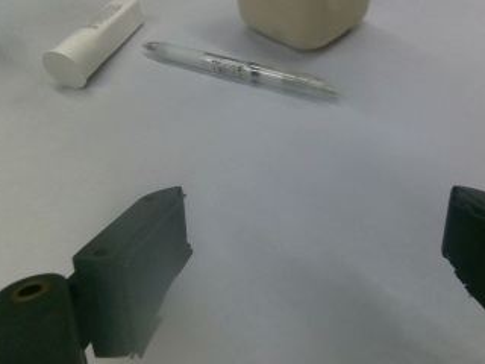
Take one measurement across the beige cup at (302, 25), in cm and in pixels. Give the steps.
Real span ≈ 8.1 cm
Opposite edges: (247, 25), (356, 25)
Span in the image = 356 - 247 = 109 px
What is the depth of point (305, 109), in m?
0.201
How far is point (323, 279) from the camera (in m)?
0.139
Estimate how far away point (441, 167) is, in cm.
17.3
